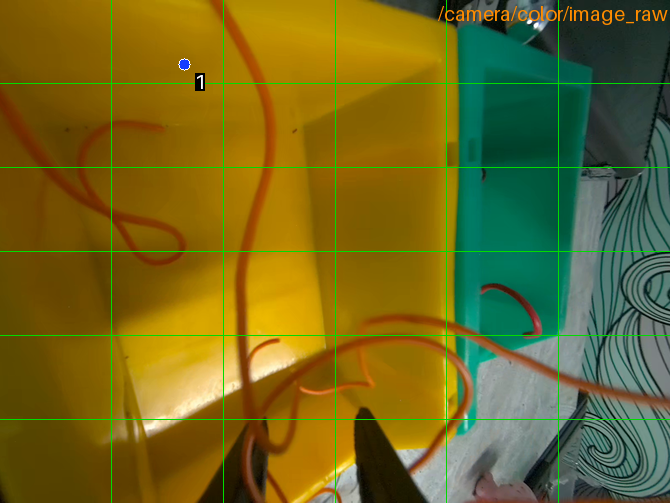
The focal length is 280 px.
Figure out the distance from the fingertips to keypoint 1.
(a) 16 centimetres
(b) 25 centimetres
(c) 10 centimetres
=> c
